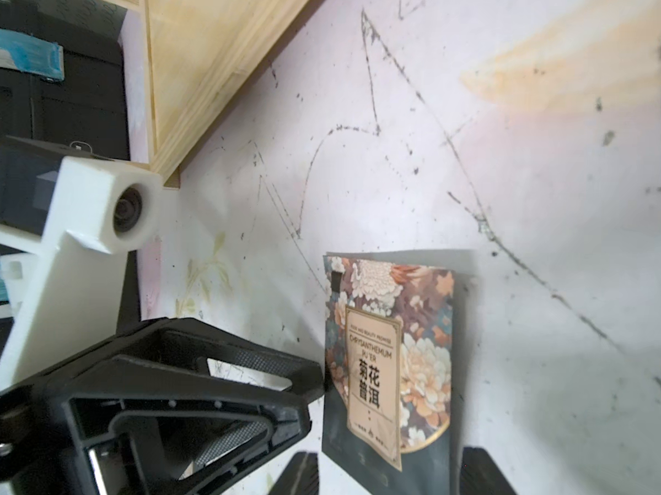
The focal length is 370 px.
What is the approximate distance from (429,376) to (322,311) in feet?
0.240

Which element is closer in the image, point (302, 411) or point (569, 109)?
point (569, 109)

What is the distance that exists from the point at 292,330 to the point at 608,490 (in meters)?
0.152

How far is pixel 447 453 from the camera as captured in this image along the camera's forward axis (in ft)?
0.370

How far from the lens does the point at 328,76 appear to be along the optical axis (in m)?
0.174

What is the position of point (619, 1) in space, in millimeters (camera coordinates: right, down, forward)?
(68, -54, 79)

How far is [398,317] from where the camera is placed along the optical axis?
0.128 meters

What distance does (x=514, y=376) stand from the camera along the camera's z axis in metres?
0.099

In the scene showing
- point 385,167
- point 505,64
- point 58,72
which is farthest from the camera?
point 58,72

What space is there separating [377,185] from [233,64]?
0.107 m

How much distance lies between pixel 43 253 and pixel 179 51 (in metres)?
0.196

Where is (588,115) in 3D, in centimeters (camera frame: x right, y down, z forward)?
(6.4, -3.1, 8.4)

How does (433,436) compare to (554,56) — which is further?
(433,436)

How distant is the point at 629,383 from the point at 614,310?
0.016 metres

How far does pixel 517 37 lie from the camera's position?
9.9cm

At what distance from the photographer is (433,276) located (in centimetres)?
11.6

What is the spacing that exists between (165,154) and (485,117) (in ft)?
0.893

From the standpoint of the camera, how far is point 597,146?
0.082 m

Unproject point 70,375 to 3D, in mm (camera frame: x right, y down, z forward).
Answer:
(-91, 43, 147)

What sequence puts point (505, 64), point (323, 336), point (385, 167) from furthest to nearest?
point (323, 336) > point (385, 167) > point (505, 64)

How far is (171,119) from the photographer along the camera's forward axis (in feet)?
1.022

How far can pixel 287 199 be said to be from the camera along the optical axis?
20.7 cm

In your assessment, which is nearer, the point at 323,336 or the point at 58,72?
the point at 323,336
